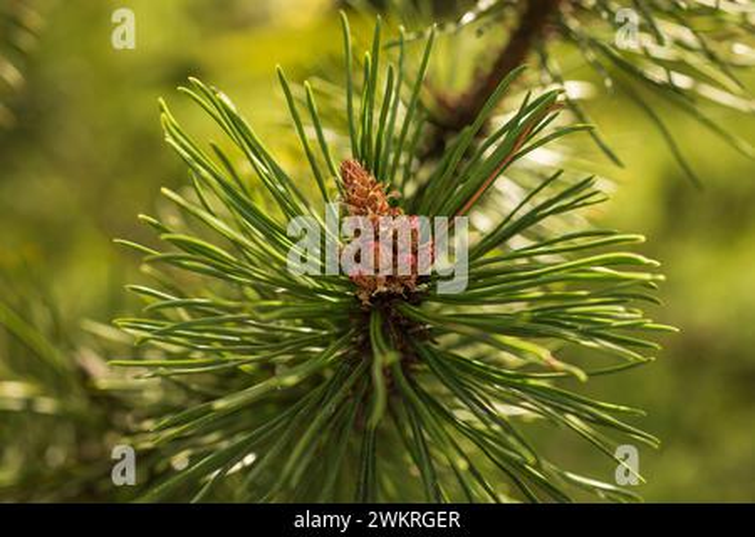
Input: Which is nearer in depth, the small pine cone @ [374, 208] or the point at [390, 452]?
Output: the small pine cone @ [374, 208]
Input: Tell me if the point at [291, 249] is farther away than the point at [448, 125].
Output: no
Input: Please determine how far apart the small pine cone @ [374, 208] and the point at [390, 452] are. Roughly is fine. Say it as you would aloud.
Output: seven centimetres
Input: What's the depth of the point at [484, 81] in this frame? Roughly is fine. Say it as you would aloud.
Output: thirty centimetres
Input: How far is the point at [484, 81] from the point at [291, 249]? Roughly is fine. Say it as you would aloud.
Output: nine centimetres
